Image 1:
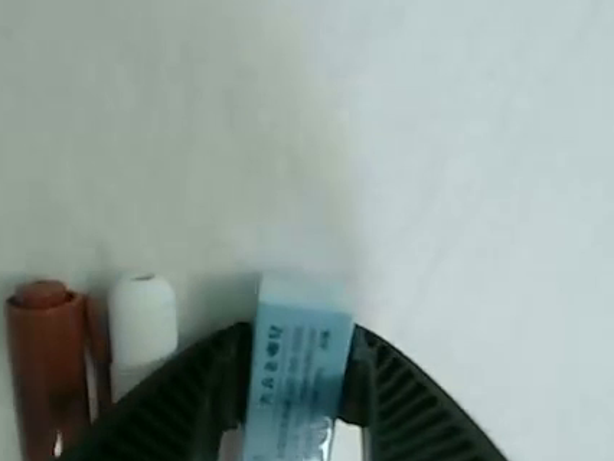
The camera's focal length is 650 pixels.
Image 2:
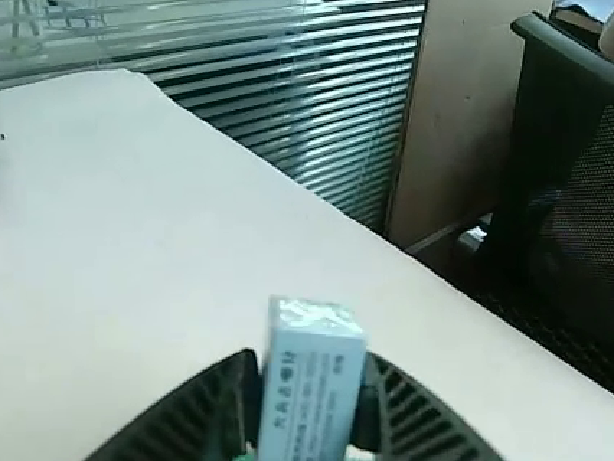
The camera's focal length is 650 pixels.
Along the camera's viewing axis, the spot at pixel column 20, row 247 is 42.5 cm out.
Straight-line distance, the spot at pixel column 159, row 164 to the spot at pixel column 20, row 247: 15.0 cm.
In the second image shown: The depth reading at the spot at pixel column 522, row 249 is 74.2 cm.
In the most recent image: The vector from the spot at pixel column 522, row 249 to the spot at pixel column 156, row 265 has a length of 45.8 cm.
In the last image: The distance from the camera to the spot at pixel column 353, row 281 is 46.4 cm.
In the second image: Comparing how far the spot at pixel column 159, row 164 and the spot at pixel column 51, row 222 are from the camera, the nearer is the spot at pixel column 51, row 222.
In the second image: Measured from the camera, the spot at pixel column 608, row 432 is 39.5 cm away.
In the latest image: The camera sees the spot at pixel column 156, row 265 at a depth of 43.9 cm.
